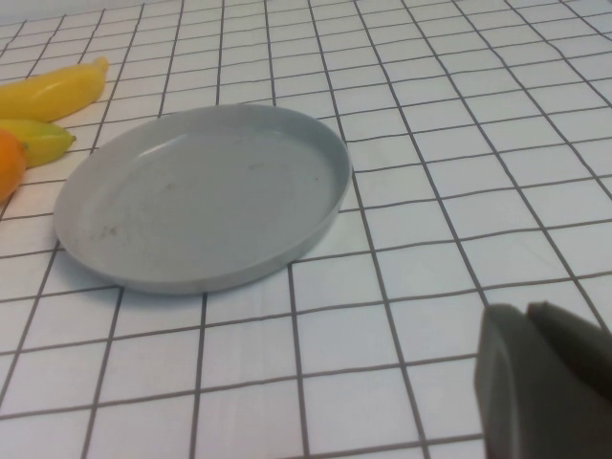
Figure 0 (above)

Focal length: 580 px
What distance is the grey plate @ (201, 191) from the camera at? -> 39.6 centimeters or so.
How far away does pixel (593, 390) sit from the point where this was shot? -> 8.5 centimeters or so.
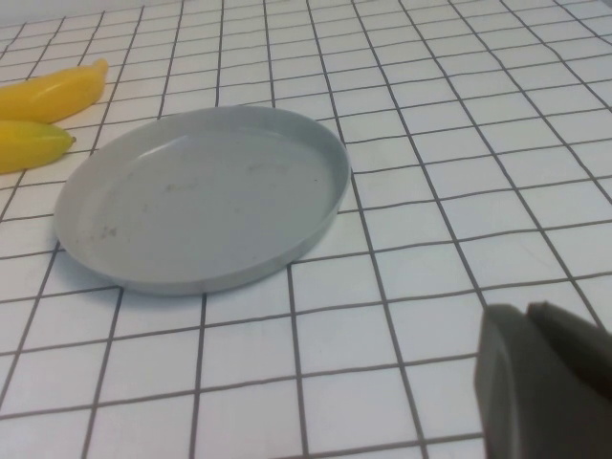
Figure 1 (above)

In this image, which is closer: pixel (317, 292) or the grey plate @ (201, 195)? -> Pixel (317, 292) is closer to the camera.
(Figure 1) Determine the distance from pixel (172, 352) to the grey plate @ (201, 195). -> That's roughly 13.2 centimeters.
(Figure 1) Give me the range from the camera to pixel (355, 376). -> The depth is 27.4 centimeters.
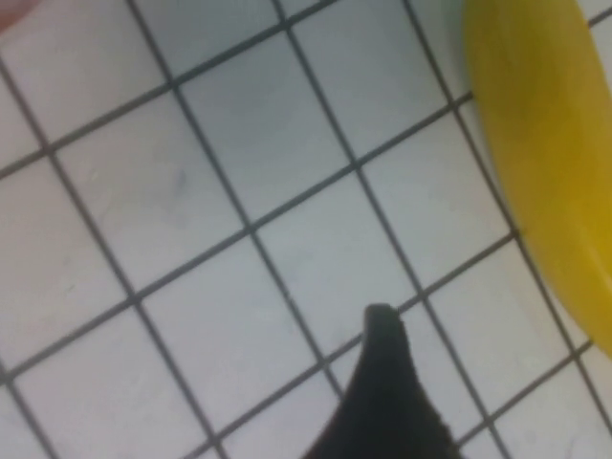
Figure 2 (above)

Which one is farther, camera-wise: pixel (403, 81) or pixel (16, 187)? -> Pixel (403, 81) is further away.
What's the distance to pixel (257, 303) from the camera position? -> Depth: 19.5 centimeters.
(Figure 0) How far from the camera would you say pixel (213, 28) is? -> The depth is 62.8 centimeters.
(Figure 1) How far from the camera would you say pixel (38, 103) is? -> Depth: 47.8 centimeters.
